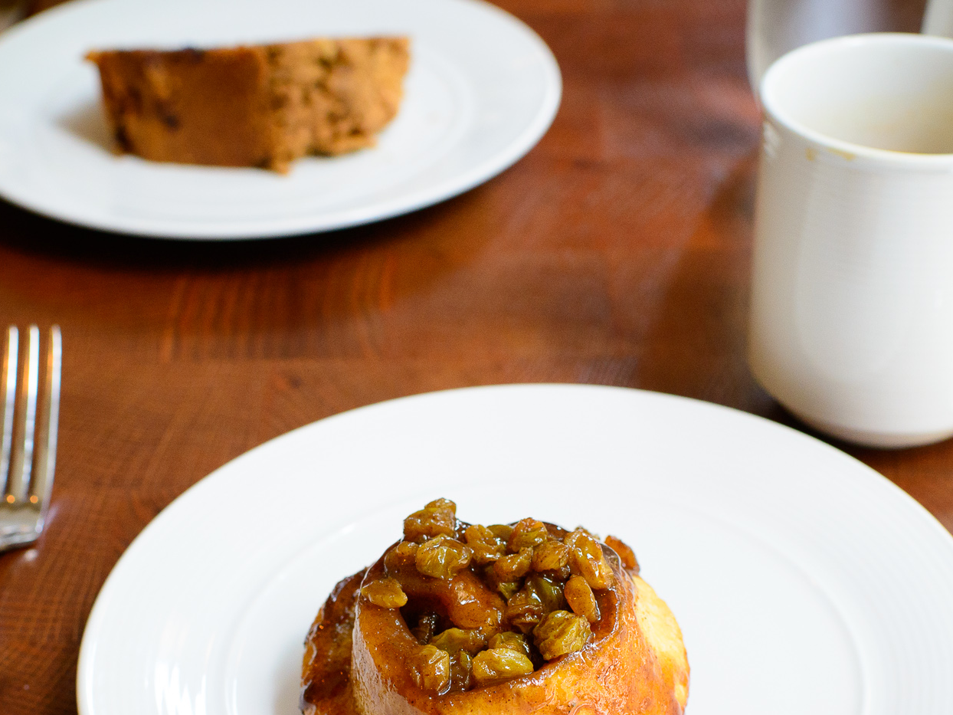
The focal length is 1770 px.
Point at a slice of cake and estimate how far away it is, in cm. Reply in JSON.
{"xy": [253, 98], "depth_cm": 58.5}
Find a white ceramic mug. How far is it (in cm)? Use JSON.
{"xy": [914, 234], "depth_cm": 43.6}
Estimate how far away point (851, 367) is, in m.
0.462
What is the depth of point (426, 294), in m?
0.560
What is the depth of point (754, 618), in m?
0.418
